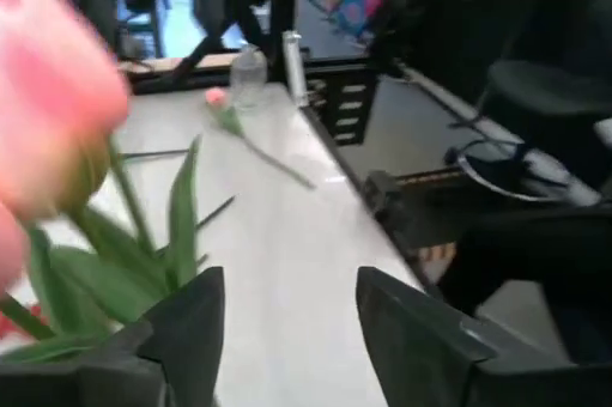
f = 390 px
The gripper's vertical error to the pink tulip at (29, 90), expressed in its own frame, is 0.053 meters up.
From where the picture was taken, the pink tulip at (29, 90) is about 0.096 meters away.
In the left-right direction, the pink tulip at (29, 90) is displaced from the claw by 0.066 meters left.
